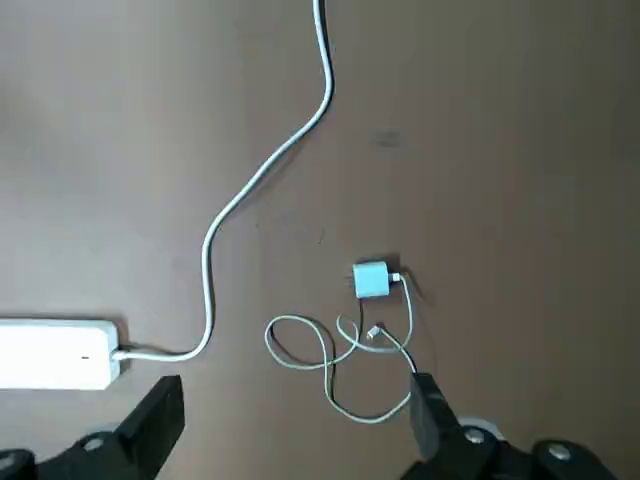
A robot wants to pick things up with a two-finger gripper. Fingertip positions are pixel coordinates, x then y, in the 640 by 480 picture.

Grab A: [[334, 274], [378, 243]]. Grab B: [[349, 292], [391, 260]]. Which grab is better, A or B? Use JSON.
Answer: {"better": "B", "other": "slips"}

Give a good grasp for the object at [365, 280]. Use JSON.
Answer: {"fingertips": [[345, 279], [393, 274]]}

